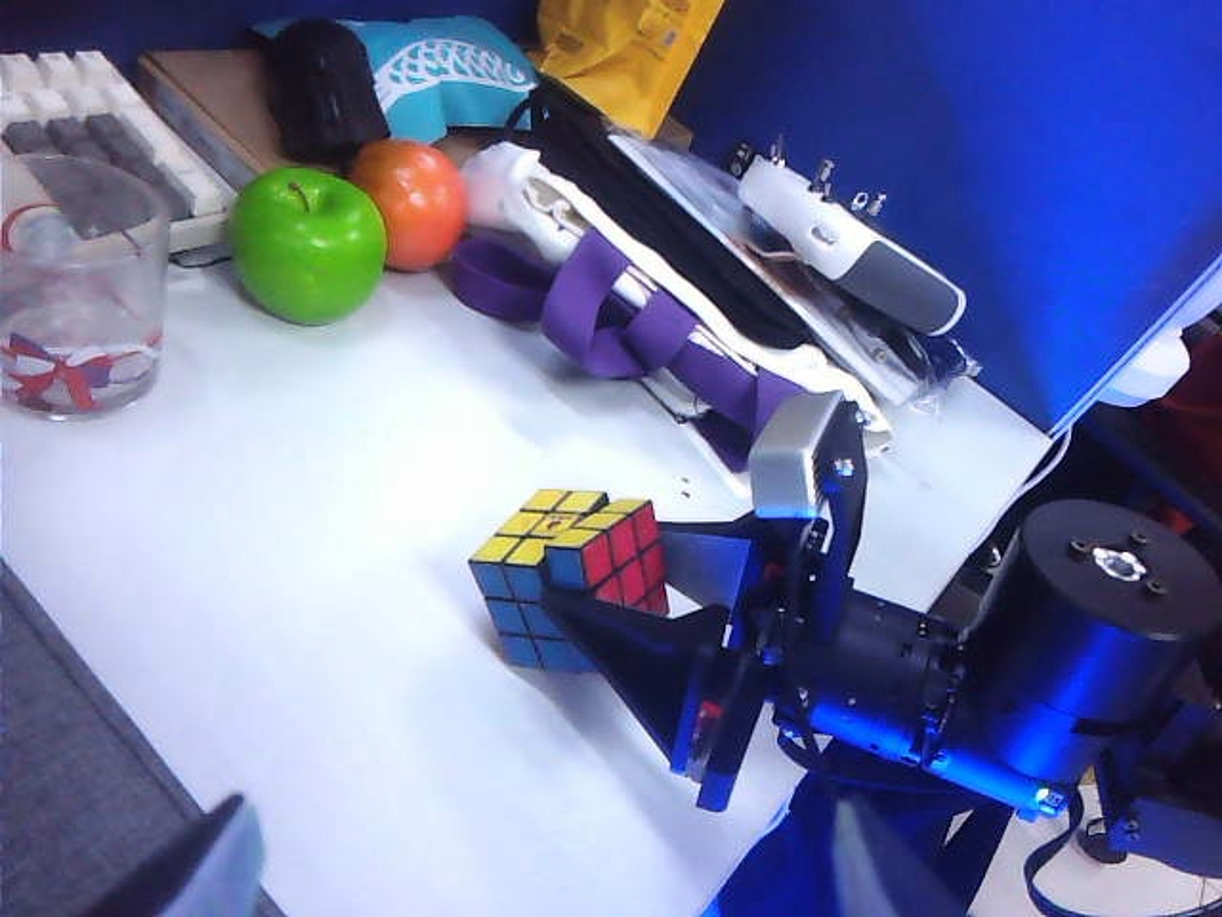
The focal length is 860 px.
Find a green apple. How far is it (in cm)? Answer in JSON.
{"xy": [308, 234], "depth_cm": 44.7}
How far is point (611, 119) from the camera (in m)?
0.678
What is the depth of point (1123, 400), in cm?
81.7
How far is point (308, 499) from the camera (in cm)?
41.0
